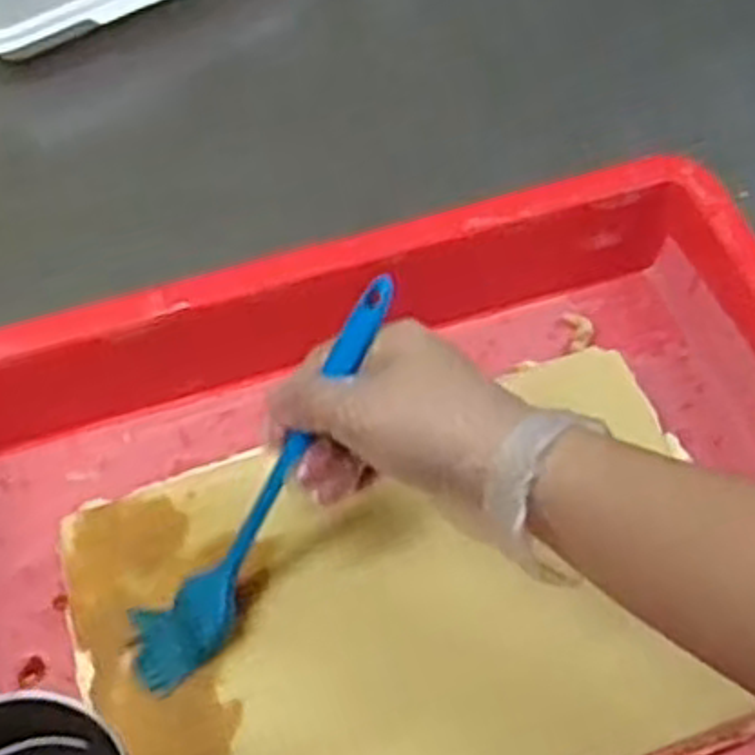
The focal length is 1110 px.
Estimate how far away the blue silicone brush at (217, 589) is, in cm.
48.4
